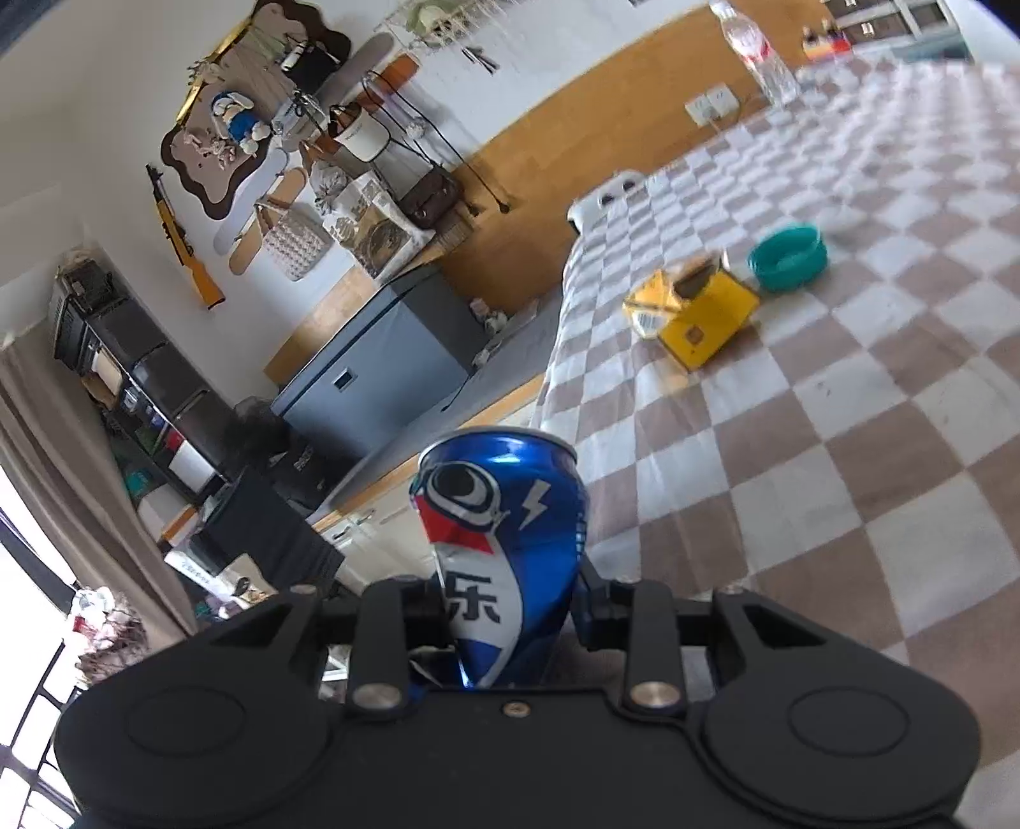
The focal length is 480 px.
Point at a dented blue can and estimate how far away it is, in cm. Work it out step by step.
Position in the image: (503, 548)
Endpoints: (436, 568), (586, 537)
Size in the image = √((586 - 436)² + (568 - 537)²) = 153 px
True size ≈ 3.6 cm
Depth = focal length × true size / size in the image = 480 × 3.6 / 153 = 11.3 cm
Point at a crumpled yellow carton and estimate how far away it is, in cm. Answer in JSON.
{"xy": [694, 313], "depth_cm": 21.1}
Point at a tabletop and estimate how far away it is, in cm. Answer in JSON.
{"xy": [860, 446], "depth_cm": 12.5}
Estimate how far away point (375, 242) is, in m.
1.453
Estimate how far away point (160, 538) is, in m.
1.615
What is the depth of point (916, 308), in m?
0.140
